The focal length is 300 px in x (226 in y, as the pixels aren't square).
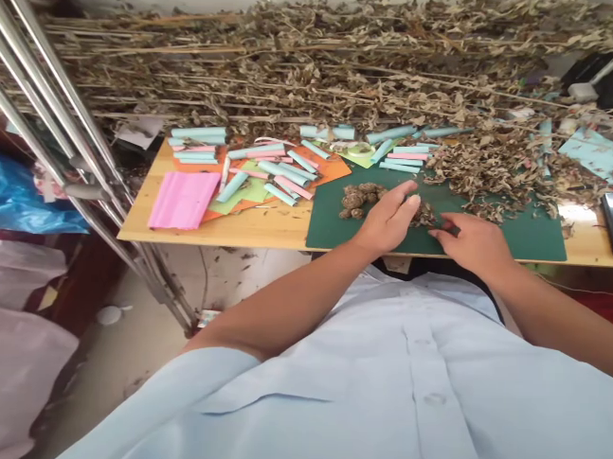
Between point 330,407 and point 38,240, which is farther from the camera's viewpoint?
point 38,240

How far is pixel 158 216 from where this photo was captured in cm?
58.7

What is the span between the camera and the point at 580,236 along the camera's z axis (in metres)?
0.448

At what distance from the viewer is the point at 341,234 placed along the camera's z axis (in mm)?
522

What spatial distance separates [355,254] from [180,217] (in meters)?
0.323

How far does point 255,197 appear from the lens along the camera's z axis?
22.95 inches

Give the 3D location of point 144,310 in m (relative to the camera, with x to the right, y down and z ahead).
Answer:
(-0.613, 0.416, 1.348)

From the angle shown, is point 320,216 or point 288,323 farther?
point 320,216

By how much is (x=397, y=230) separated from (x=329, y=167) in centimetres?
23.6

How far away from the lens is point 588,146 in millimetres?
449

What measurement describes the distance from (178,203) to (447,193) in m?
0.478

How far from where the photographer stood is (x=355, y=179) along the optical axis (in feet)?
1.854

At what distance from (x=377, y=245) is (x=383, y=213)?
0.202 ft

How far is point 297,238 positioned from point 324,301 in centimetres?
17.4

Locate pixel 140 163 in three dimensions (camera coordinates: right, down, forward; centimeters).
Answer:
(-39.1, -21.5, 82.8)

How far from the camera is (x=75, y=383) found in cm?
126.5

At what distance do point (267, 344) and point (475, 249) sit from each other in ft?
1.023

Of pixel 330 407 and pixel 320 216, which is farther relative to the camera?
pixel 320 216

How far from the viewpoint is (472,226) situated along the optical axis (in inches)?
15.61

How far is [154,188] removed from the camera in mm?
625

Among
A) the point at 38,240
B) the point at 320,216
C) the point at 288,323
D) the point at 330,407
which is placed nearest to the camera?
the point at 330,407

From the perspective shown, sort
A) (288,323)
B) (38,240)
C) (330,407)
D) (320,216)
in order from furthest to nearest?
(38,240) → (320,216) → (288,323) → (330,407)

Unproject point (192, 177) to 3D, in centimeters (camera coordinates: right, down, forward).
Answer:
(-19.7, -12.5, 59.7)
